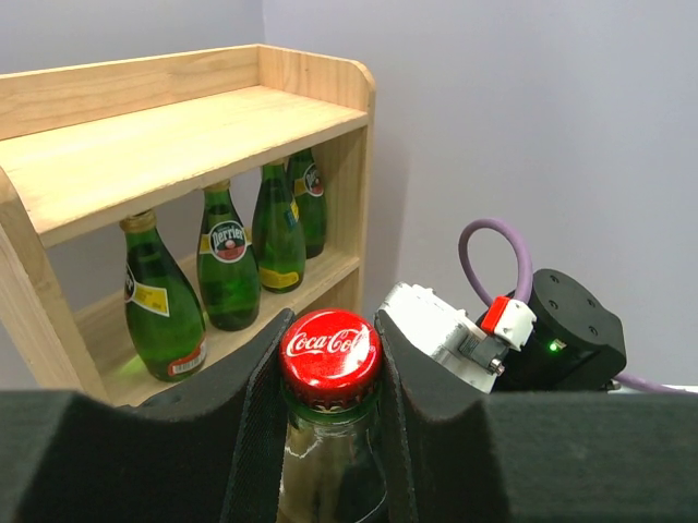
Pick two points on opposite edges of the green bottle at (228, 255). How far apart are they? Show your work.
Physical size ~ 5.8 cm
Edges: (197, 261), (252, 252)
Apparent size = sqrt((252 - 197)**2 + (261 - 252)**2) = 56 px
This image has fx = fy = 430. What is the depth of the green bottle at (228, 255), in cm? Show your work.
Depth = focal length * physical size / apparent size = 430 * 5.8 / 56 = 44.5 cm
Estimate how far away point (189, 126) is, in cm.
44.4
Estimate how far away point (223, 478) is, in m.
0.065
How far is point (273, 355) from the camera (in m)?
0.104
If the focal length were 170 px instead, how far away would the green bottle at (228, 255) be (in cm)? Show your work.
Depth = focal length * physical size / apparent size = 170 * 5.8 / 56 = 17.6 cm
